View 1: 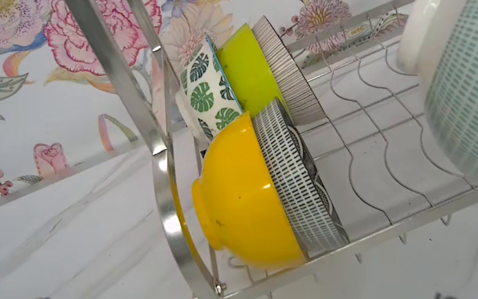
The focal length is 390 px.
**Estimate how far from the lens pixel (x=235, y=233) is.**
About 0.261 meters.

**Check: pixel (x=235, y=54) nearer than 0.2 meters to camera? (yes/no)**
No.

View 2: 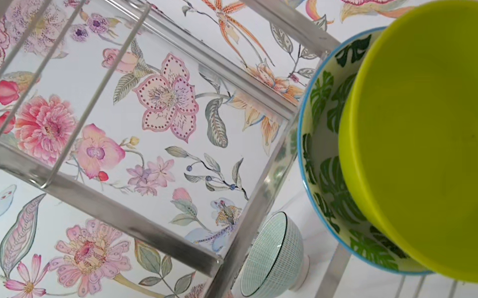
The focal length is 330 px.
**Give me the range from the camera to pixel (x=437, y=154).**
I'd estimate 0.164 meters.

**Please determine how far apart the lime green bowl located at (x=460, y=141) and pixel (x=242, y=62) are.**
0.596 meters or so.

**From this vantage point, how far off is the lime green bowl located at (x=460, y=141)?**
Roughly 0.165 meters from the viewpoint.

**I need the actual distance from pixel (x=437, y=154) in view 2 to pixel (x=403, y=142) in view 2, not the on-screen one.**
roughly 0.020 meters

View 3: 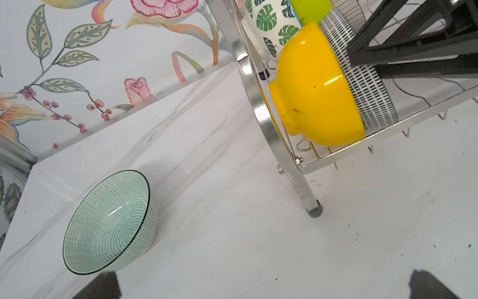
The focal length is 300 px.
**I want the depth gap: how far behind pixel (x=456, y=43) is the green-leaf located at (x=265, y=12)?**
I'd say 0.159 meters.

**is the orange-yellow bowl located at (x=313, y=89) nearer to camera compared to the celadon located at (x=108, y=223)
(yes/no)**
Yes.

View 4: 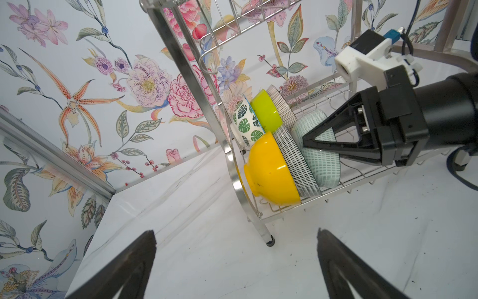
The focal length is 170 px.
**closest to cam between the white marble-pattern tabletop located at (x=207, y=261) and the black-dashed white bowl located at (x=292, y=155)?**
The closer one is the black-dashed white bowl.

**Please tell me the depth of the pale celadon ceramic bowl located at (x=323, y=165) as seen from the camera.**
Somewhere near 0.210 meters.

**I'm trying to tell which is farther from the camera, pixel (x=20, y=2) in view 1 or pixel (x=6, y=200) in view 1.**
I think pixel (x=6, y=200) in view 1.

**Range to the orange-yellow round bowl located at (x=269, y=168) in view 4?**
It's roughly 0.219 meters from the lens.

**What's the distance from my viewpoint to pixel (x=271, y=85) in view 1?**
Estimated at 0.339 meters.

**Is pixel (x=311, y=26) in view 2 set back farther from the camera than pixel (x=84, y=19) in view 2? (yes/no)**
No.

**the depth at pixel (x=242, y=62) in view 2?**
0.727 meters or so.

